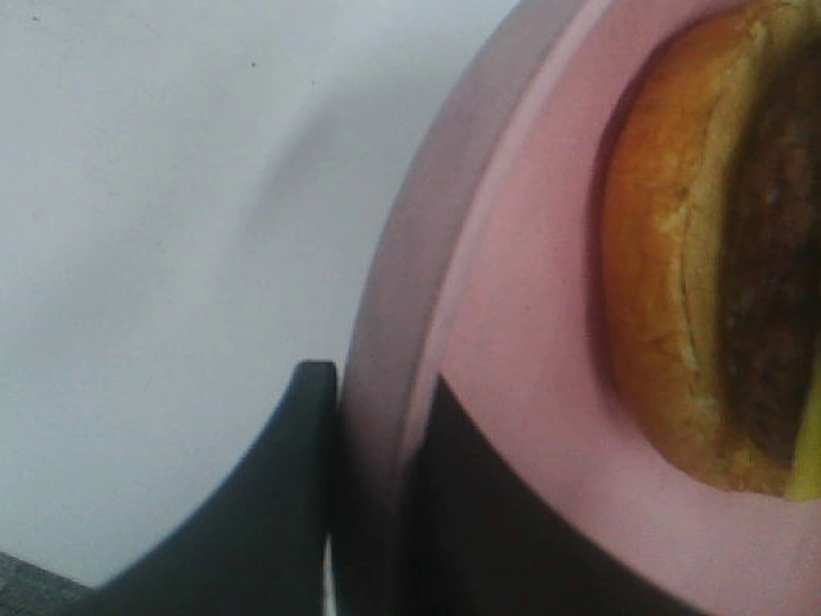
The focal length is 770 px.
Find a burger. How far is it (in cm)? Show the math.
Position in the image: (728, 173)
Edges: (716, 486), (734, 8)
Apparent size = √((734 − 716)² + (486 − 8)²) = 478 px
Actual size ≈ 8.2 cm
Depth = focal length × actual size ÷ apparent size = 770 × 8.2 ÷ 478 = 13.2 cm
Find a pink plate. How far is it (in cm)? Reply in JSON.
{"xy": [479, 296], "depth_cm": 12.9}
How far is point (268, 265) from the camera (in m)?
0.26
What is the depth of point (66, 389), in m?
0.23
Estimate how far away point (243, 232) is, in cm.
25.6
